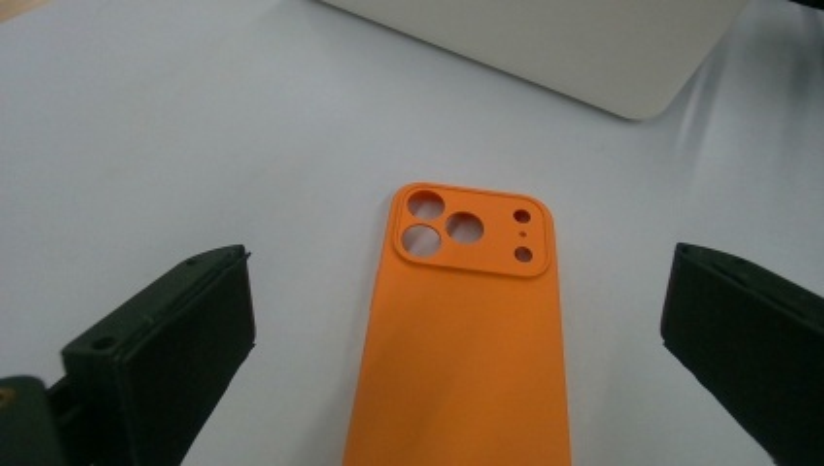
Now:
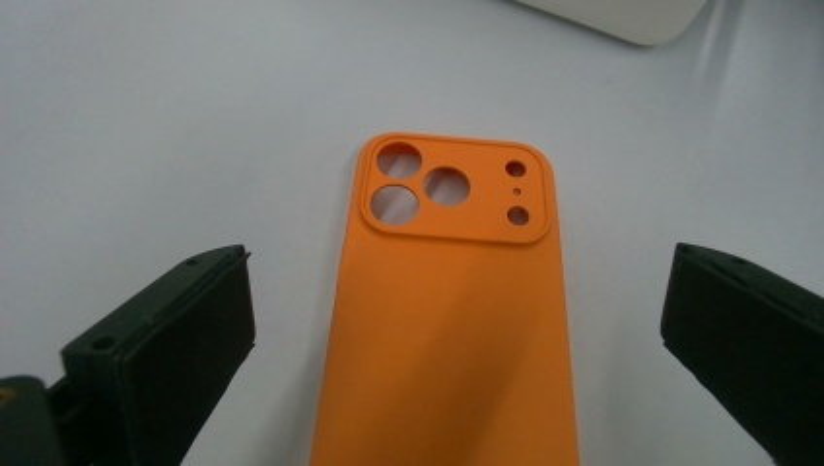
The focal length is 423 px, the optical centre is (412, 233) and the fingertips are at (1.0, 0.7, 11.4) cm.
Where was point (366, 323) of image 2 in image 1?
[394, 336]
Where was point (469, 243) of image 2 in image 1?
[482, 275]
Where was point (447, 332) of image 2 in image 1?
[461, 348]
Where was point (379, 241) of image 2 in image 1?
[408, 270]
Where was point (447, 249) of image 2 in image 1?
[464, 278]
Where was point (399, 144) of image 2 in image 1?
[426, 192]
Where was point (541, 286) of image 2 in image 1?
[541, 312]
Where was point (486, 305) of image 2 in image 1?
[495, 326]
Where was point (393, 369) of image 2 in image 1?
[414, 377]
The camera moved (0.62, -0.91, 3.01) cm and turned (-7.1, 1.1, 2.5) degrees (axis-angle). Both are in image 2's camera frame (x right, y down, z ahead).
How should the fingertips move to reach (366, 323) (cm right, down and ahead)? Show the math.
Match in image 1: (394, 336)
Lens distortion: small
Corrected for the turn = (394, 336) rotated by (7.1, -1.1, -2.5) degrees = (390, 283)
Shift in y = 283 − 323 = -40 px
Pixels from centre = 283 − 233 = 50 px
Depth = (focal length × move down − pixels from centre × move ahead) ÷ shift = (423 × (-0.91) − 50 × 3.01) ÷ (-40) = (-384.93 − 150.5) ÷ (-40) = -535.43 ÷ (-40) = 13.4 cm
Right of the camera = (x − centre x) × depth ÷ focal length = (366 − 412) × 13.4 ÷ 423 = -1.5 cm
Down from the camera = (y − centre y) × depth ÷ focal length = (323 − 233) × 13.4 ÷ 423 = 2.9 cm
From the fingertips = (right, down, depth) − fingertips = (-1.5, 2.9, 13.4) − (1.0, 0.7, 11.4) = (-2.5, 2.2, 2.0) cm
Between the fingers? no
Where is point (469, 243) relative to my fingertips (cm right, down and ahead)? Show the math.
Match in image 1: (482, 275)
Lens distortion: small
Corrected for the turn = (482, 275) rotated by (7.1, -1.1, -2.5) degrees = (474, 220)
Shift in y = 220 − 243 = -23 px
Pixels from centre = 220 − 233 = -13 px
Depth = (focal length × move down − pixels from centre × move ahead) ÷ shift = (423 × (-0.91) − (-13) × 3.01) ÷ (-23) = (-384.93 − (-39.13)) ÷ (-23) = -345.8 ÷ (-23) = 15.0 cm
Right of the camera = (x − centre x) × depth ÷ focal length = (469 − 412) × 15.0 ÷ 423 = 2.0 cm
Down from the camera = (y − centre y) × depth ÷ focal length = (243 − 233) × 15.0 ÷ 423 = 0.4 cm
From the fingertips = (right, down, depth) − fingertips = (2.0, 0.4, 15.0) − (1.0, 0.7, 11.4) = (1.0, -0.3, 3.6) cm
Between the fingers? no
